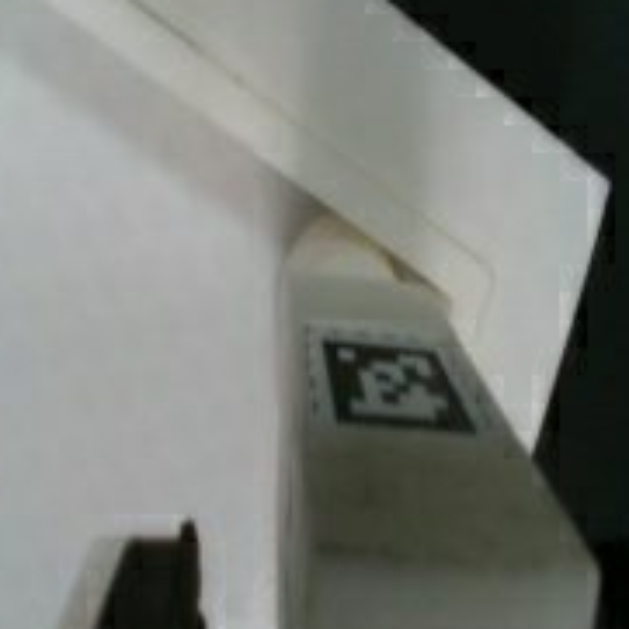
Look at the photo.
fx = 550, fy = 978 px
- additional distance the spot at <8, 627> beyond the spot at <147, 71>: 49 mm.
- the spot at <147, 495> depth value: 157 mm.
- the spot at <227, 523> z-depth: 159 mm.
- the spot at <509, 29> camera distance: 141 mm.
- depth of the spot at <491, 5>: 140 mm.
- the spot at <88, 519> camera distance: 157 mm.
